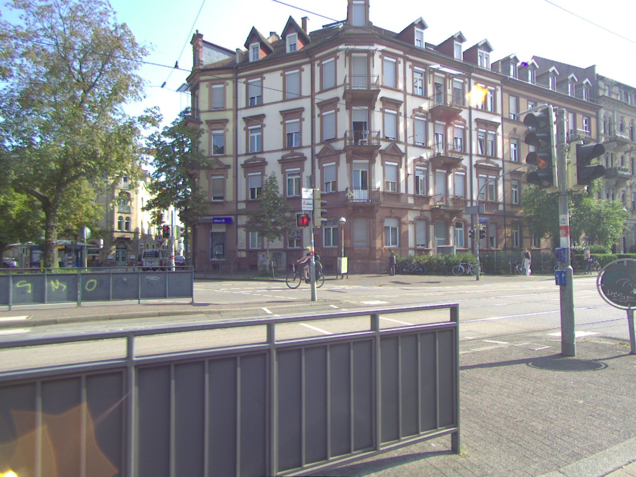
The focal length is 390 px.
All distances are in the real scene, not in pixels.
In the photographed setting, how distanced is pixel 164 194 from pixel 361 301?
19847 mm

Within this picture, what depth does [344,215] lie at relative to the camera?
26819 millimetres

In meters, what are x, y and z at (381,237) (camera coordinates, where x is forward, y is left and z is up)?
(27.38, -4.43, 0.04)

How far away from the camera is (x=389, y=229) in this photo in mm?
28450

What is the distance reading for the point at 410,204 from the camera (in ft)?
93.8

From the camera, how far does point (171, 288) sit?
10.8m

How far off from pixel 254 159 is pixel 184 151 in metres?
5.19

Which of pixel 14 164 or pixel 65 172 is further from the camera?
pixel 65 172

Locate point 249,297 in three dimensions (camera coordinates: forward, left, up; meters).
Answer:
(12.35, 2.16, -1.80)

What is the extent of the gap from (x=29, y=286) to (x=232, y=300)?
4.97m

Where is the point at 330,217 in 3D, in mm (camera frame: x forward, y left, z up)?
(27824, -886, 1442)

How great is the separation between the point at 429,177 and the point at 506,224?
944 centimetres

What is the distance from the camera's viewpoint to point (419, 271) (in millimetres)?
25820

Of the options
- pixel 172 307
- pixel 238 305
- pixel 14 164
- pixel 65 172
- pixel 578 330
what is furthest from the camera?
pixel 65 172

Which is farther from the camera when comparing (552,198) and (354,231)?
(354,231)

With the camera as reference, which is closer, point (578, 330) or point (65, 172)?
point (578, 330)

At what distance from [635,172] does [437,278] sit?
1511 inches

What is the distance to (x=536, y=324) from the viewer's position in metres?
7.67

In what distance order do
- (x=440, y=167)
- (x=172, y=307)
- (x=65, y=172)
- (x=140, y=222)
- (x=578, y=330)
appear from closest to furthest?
(x=578, y=330) < (x=172, y=307) < (x=65, y=172) < (x=440, y=167) < (x=140, y=222)

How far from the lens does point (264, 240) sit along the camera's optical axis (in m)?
30.2

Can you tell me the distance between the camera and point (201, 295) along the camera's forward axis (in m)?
13.2

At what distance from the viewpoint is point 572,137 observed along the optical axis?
5335mm

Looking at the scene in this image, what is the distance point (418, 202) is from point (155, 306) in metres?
23.2
